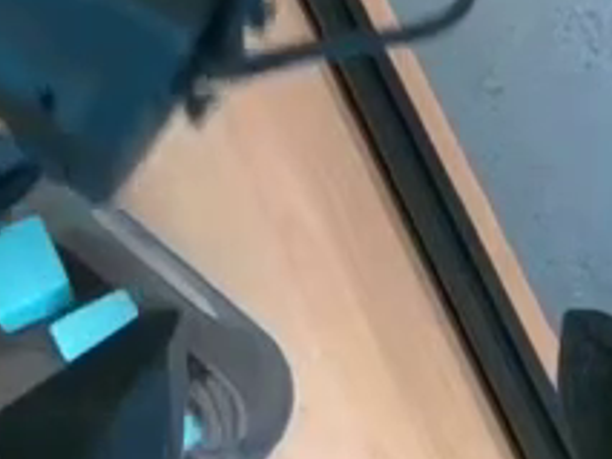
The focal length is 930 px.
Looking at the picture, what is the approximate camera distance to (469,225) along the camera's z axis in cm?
38.9

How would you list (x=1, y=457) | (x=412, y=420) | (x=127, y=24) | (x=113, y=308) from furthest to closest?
(x=412, y=420), (x=113, y=308), (x=127, y=24), (x=1, y=457)

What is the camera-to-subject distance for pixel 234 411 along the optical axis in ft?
1.19

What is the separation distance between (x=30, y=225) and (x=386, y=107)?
16.0cm

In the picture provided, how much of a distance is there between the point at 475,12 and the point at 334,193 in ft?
3.43

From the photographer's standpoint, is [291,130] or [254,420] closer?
[254,420]

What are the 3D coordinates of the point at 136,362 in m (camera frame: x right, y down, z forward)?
(-0.016, 0.013, 0.088)

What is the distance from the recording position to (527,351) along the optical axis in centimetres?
37.5

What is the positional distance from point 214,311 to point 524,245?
3.125 ft

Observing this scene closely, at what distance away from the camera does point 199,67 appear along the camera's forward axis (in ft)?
0.59

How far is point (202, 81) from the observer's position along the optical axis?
182mm

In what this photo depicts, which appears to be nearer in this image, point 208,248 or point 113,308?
point 113,308

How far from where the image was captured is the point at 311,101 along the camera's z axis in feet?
1.35

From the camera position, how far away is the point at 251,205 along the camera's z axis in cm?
39.4

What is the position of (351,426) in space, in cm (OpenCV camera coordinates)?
(1.8, 7.8, 37.1)

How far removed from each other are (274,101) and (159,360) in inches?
12.89

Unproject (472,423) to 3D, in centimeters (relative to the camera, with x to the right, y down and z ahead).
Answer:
(6.7, 7.8, 37.8)

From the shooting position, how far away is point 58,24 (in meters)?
0.17

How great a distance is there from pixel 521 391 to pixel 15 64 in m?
0.26

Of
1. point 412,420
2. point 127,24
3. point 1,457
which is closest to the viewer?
point 1,457

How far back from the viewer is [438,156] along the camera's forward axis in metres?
0.40

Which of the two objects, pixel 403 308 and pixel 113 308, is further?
pixel 403 308

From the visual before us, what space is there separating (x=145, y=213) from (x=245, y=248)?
4.5cm
